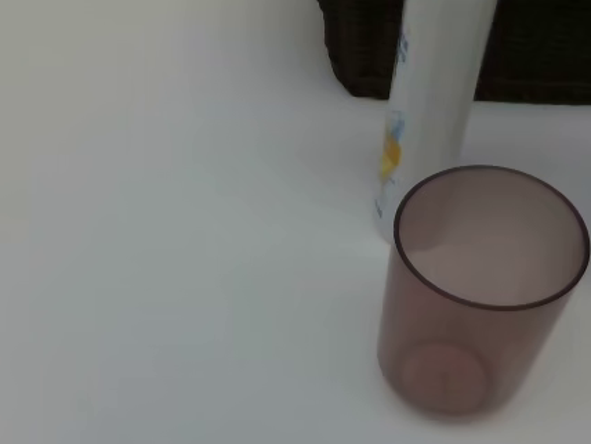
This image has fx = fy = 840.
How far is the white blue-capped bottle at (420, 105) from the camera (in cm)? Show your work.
True size ≈ 3.3 cm
Edge pixels: (388, 101), (467, 113)
Size in pixels = √((467 - 388)² + (113 - 101)²) = 80 px
Depth = focal length · true size / size in pixels = 840 · 3.3 / 80 = 34.6 cm
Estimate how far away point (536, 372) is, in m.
0.373
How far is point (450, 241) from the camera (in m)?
0.344
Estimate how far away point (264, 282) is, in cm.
41.0
